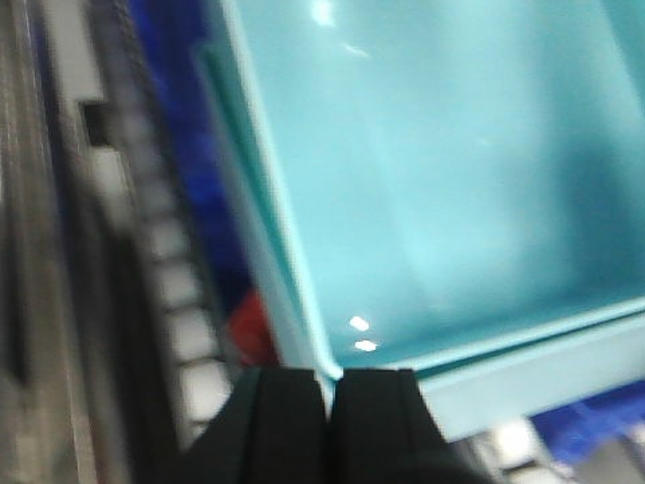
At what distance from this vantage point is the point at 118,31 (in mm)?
553

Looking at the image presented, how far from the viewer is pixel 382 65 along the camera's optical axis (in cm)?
39.0

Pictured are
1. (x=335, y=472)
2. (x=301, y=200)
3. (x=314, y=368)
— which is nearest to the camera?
(x=335, y=472)

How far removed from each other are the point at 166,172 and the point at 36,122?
0.10 m

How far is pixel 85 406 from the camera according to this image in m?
0.36

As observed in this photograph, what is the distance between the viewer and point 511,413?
329 mm

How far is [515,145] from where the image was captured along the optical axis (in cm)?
38.6

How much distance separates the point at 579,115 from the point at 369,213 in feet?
0.50

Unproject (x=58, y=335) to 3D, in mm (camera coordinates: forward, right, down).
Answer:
(375, -148, 53)

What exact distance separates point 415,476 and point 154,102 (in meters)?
0.47

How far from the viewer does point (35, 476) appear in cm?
34.4

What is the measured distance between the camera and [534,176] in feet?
1.26

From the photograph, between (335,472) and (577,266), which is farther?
(577,266)

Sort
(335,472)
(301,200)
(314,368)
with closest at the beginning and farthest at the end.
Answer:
(335,472) < (314,368) < (301,200)

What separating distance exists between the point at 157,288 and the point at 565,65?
0.973ft

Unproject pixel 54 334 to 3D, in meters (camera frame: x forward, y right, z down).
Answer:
(0.376, -0.150, 0.052)

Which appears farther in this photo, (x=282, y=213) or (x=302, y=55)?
(x=302, y=55)

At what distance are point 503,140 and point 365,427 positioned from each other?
320 mm

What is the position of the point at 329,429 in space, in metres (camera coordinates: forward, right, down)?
(0.097, 0.001, 0.027)

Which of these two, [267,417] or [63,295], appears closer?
[267,417]

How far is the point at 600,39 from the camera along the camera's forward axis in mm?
448

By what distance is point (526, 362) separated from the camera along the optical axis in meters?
0.27

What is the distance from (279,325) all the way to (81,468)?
0.475 ft
